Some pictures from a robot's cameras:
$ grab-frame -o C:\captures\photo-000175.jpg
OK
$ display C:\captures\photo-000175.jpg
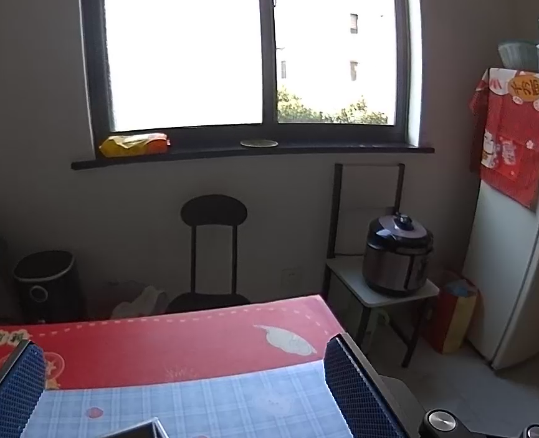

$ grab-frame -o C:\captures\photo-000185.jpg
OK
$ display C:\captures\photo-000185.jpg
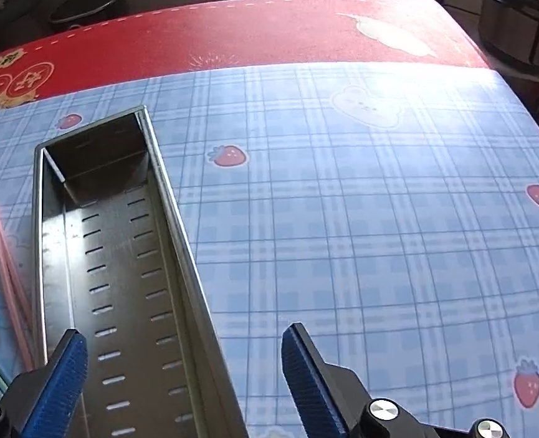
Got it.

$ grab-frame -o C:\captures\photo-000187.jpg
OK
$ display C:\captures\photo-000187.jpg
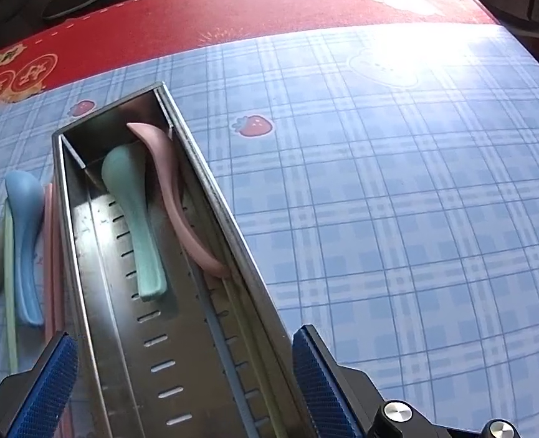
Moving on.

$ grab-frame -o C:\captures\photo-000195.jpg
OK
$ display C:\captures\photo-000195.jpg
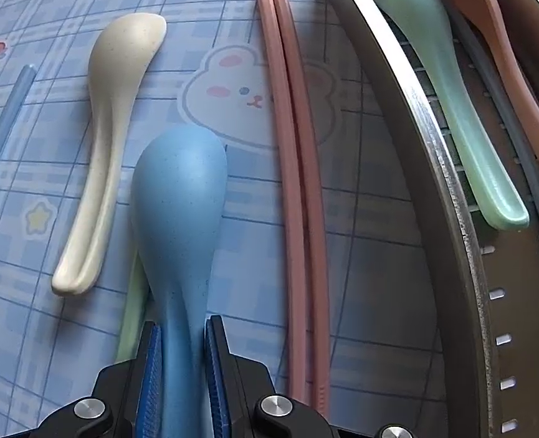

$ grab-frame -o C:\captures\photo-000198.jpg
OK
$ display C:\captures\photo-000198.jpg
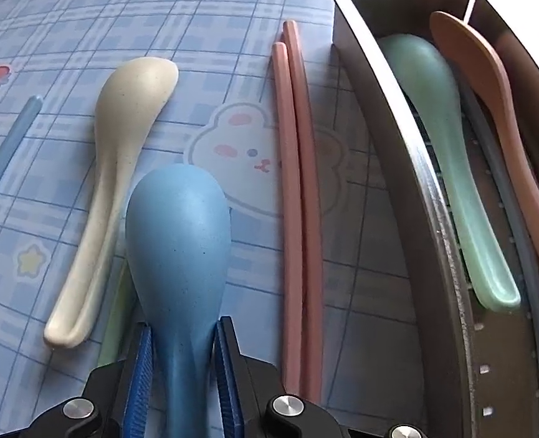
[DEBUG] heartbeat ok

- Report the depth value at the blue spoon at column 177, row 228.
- Around 0.12 m
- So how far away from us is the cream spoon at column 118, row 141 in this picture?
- Around 0.15 m
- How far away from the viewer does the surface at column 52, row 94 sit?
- Around 0.18 m
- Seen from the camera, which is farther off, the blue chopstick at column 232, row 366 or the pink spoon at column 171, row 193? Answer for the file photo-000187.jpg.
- The pink spoon
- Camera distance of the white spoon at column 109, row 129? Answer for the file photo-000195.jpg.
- Around 0.15 m
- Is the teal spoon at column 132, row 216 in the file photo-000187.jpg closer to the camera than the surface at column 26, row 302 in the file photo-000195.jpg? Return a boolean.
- False
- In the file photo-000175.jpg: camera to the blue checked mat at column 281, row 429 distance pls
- Around 0.52 m
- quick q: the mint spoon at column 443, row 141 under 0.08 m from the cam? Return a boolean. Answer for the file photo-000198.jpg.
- False
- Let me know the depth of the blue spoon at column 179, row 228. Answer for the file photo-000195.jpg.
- Around 0.12 m
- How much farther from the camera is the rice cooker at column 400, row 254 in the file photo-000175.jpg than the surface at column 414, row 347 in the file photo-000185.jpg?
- 1.15 m
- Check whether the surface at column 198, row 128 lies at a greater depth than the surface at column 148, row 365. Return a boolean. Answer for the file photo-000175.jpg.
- True
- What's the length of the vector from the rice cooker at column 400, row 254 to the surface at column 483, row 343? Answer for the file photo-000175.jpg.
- Around 0.85 m
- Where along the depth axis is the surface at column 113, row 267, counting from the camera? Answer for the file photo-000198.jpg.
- Around 0.14 m
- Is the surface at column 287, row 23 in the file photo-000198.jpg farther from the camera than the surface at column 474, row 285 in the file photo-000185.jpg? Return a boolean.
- False
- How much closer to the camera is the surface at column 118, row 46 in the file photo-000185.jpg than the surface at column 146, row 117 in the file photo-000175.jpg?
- 1.00 m
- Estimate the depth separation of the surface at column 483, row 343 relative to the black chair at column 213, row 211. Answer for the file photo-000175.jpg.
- Around 0.26 m
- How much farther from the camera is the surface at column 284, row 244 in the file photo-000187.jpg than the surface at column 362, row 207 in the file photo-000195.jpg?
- 0.10 m
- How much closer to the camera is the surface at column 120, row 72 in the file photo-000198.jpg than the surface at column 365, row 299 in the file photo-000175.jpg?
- 1.26 m
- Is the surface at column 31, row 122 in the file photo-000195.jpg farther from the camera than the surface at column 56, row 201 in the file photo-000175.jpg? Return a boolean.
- False
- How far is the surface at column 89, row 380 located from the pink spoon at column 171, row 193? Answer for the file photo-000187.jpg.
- Around 0.12 m
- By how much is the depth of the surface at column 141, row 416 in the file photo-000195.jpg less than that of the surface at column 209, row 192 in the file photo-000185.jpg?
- 0.21 m
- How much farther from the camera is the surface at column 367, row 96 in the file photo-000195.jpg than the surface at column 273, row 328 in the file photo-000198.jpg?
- 0.02 m
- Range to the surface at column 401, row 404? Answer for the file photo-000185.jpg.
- Around 0.19 m
